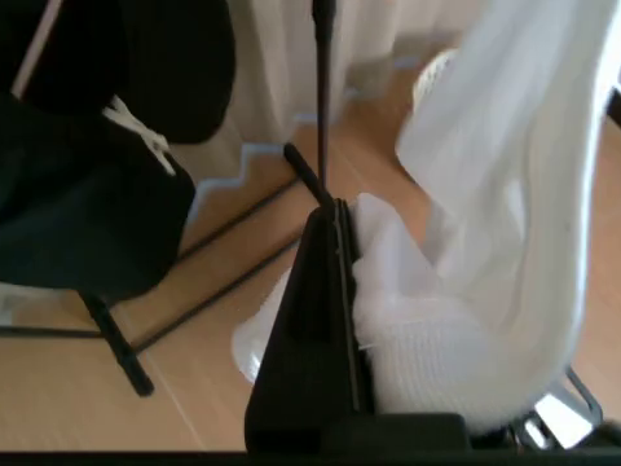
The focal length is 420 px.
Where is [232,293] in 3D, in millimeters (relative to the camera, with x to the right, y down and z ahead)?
(-245, 189, 1341)

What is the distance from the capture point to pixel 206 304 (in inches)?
52.25

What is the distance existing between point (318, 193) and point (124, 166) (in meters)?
0.909

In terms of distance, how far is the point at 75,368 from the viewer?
1.317 meters

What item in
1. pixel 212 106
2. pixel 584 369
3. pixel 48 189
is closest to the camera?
pixel 48 189

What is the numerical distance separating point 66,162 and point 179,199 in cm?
23.7

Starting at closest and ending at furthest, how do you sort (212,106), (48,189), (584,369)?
(48,189)
(212,106)
(584,369)

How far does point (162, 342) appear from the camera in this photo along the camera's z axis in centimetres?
131.7

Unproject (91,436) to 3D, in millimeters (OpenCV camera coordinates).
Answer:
(-651, 606, 1261)

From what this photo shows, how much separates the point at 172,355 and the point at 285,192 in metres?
0.624

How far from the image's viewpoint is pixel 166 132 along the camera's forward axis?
633 millimetres

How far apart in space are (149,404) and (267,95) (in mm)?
964

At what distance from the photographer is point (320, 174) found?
121.3 centimetres

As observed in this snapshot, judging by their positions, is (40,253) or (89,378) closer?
(40,253)

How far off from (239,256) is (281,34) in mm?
683

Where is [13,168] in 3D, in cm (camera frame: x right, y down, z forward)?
(-24.8, -5.4, 35.7)

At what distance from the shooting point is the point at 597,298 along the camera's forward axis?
1.288 m

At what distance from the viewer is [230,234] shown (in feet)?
4.556

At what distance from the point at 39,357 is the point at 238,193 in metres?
0.808

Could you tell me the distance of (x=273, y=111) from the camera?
1.193 metres

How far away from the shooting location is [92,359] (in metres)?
1.320

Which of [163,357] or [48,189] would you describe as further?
[163,357]

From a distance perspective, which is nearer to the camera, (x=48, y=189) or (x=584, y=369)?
(x=48, y=189)
